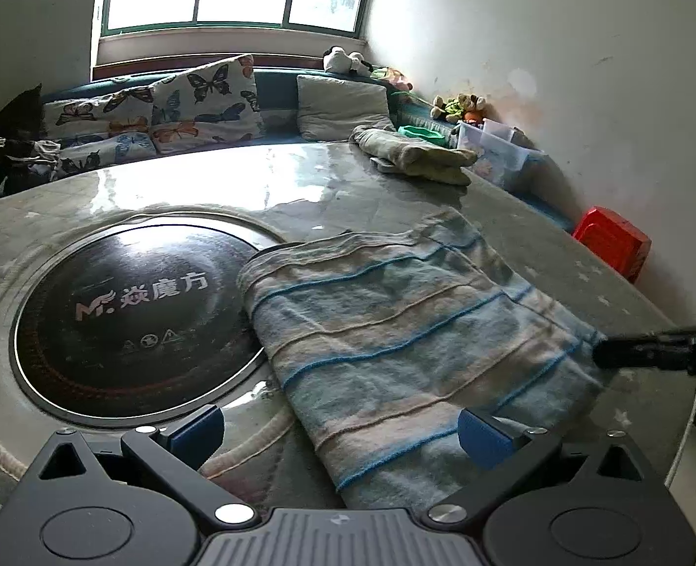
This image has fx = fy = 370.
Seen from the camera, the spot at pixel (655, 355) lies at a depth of 15 centimeters.
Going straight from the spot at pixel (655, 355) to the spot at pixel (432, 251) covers 19 centimeters.
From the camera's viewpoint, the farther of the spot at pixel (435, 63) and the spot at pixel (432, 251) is the spot at pixel (435, 63).
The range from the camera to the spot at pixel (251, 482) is 16 centimeters.
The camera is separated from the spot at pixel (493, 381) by 20 centimeters.
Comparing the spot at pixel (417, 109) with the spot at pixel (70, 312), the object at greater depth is the spot at pixel (417, 109).
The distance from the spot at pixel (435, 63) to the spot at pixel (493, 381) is 256 centimeters.
